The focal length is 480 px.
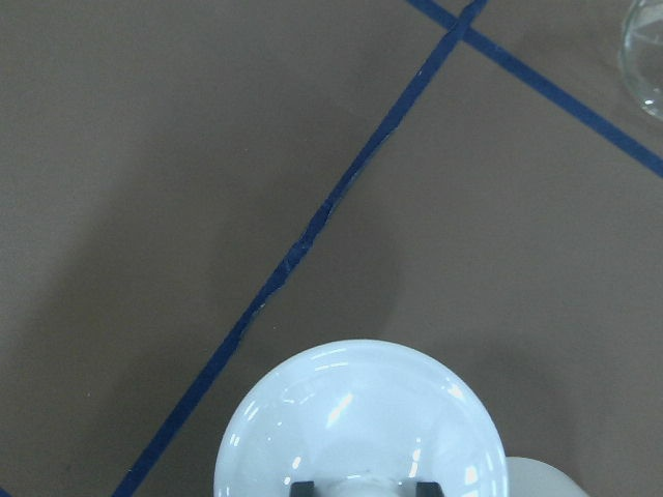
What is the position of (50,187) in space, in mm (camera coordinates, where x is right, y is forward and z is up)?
(-172, 294, 39)

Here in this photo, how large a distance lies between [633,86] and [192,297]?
0.29 metres

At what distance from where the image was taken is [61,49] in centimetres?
29.9

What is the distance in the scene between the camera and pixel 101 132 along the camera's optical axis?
0.29m

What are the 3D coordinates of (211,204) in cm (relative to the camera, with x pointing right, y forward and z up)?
(-7.3, 29.1, 2.8)

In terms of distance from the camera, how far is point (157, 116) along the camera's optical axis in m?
0.29

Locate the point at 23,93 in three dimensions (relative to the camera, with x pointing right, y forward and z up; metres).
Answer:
(-0.192, 0.298, 0.098)

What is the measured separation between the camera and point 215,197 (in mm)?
291

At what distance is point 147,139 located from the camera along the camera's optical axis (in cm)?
29.4

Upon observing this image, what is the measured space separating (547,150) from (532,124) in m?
0.02

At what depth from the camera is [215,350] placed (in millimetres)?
288

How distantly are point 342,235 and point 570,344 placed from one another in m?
0.15

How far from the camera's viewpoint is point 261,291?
0.29m

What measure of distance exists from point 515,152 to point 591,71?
68mm

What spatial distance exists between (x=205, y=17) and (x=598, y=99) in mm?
244

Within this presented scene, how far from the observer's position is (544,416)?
28.3 cm

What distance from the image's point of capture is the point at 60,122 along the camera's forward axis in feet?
0.97

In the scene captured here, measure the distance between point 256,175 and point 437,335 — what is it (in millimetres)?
145
